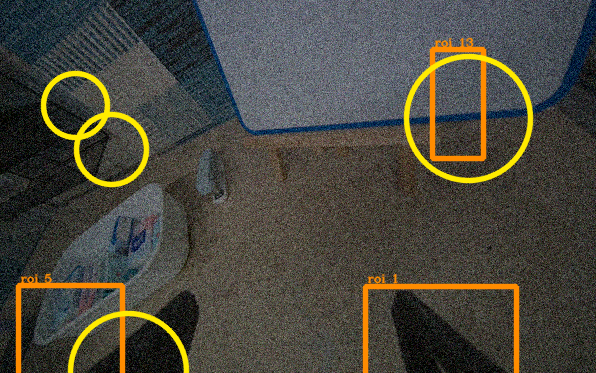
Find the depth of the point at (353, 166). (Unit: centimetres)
Approximately 30.0 cm.
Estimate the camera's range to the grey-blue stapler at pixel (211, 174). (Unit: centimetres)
Approximately 35.3 cm.
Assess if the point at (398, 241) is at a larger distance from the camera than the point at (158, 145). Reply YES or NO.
NO.
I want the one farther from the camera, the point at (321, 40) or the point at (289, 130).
The point at (289, 130).
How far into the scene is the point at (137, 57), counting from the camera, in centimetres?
Approximately 41.3 cm.
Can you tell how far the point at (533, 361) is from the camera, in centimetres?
Approximately 15.8 cm.
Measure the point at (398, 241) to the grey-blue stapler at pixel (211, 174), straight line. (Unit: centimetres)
Approximately 29.2 cm.
